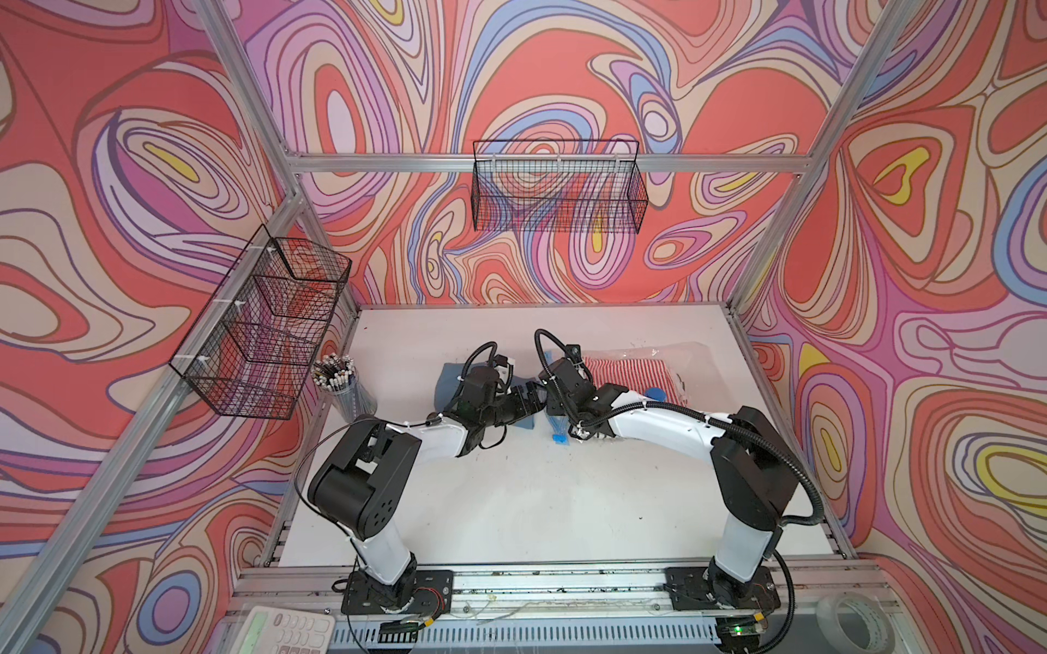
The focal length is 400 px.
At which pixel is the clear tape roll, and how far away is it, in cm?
(851, 622), 72.2 cm
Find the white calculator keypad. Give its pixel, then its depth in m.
(264, 624), 0.691 m
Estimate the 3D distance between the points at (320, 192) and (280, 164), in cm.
10.3
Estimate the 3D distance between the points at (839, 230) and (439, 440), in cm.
92.1
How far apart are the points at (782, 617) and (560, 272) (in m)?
0.92
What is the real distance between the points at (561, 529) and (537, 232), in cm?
73.7
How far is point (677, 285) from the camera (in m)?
1.22
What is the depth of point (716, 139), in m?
0.90
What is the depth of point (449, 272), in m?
1.17
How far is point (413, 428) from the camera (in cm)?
55.9
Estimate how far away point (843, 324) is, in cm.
83.7
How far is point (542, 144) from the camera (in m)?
0.91
